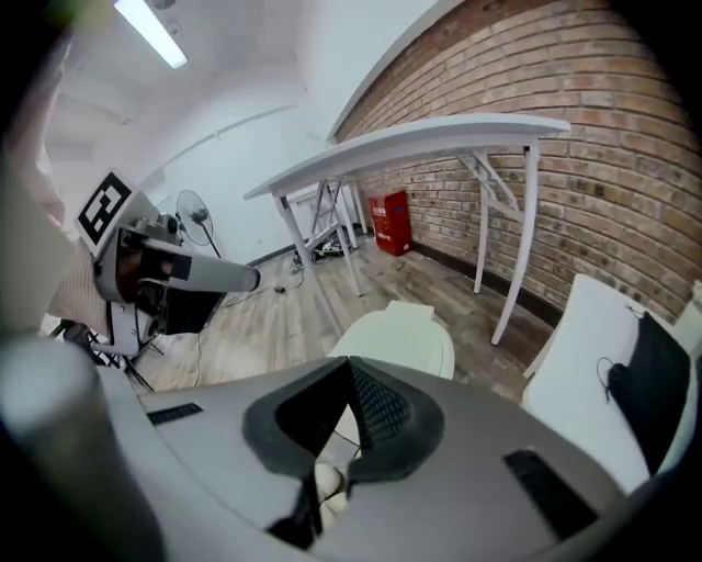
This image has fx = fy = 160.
- State how much farther from the camera the spot at (250,260) is than the spot at (316,254). Answer in centimetres.
- 57 centimetres
- State how much farther from the camera the spot at (218,235) is than the spot at (459,166). Answer in centimetres.
- 138 centimetres
- State how much farther from the camera the spot at (221,222) is than the spot at (248,150). Answer in centimetres.
- 27 centimetres
- Please compute the straight-line distance between the spot at (221,222) and the spot at (313,259). Answer in centimetres.
- 167 centimetres
- Tell me how far into the scene the spot at (313,259) sits, measured from the camera. Answer in centimetres.
- 185 centimetres
- Measure the straight-line distance from the spot at (248,150) to the spot at (250,260). Answer in centimetres.
- 167 centimetres
